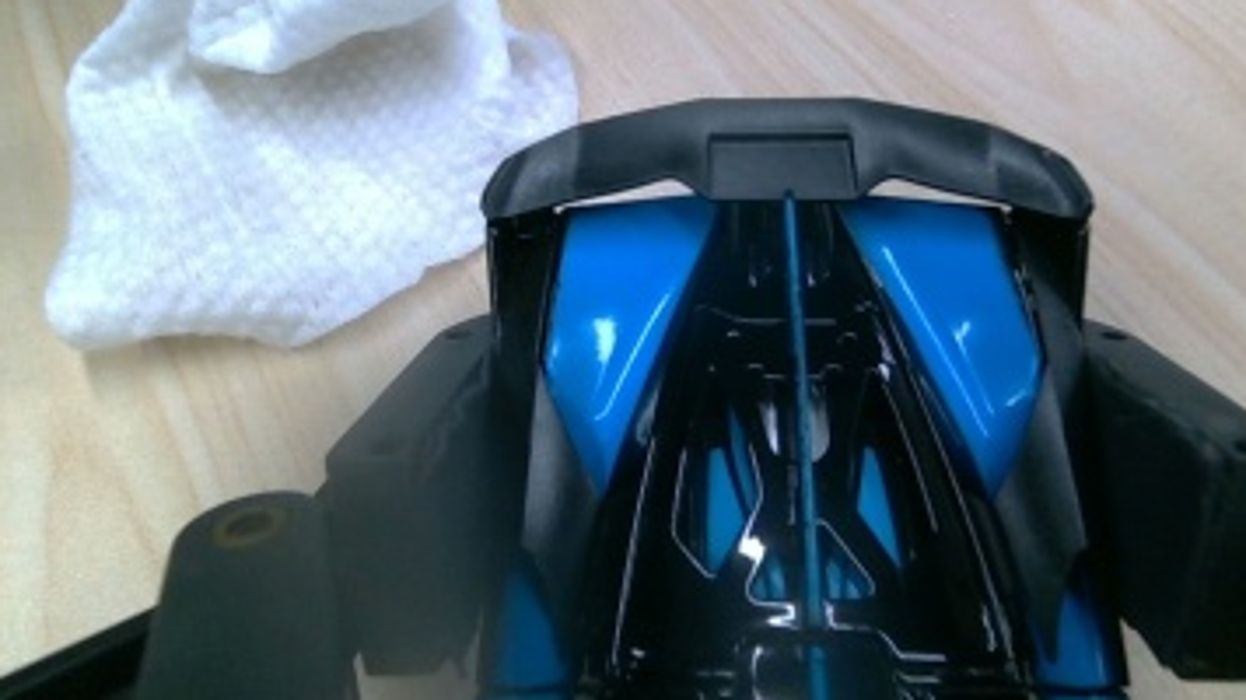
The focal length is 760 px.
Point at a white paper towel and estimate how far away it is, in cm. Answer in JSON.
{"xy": [313, 89], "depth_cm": 14.0}
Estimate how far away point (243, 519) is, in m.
0.06
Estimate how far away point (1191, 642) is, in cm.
6.7
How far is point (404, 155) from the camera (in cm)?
13.1
